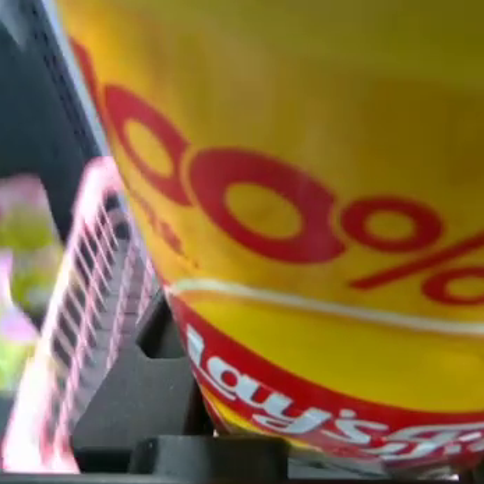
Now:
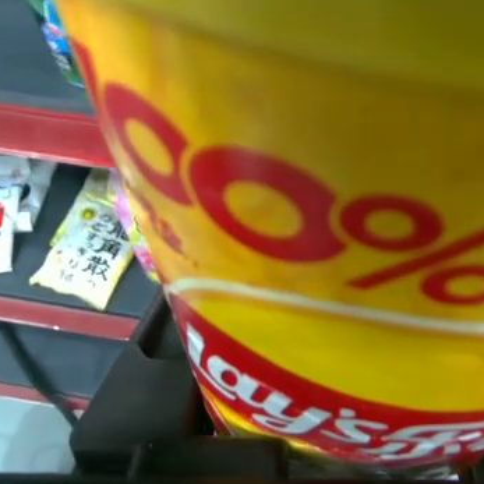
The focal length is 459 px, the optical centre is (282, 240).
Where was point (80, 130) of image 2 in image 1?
out of view
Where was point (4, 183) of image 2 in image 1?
out of view
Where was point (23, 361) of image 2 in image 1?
out of view
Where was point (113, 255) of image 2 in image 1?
out of view
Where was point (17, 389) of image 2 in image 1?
out of view
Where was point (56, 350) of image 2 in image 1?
out of view
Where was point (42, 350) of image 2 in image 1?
out of view
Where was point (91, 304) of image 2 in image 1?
out of view
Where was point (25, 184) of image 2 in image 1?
out of view
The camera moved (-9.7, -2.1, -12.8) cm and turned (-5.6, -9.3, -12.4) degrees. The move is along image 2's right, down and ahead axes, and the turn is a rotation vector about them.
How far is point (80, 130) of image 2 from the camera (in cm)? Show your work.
In image 1: out of view, so can't triangulate
Depth ≈ 35.3 cm
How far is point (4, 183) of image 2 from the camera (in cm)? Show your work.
In image 1: out of view, so can't triangulate
Depth ≈ 77.9 cm
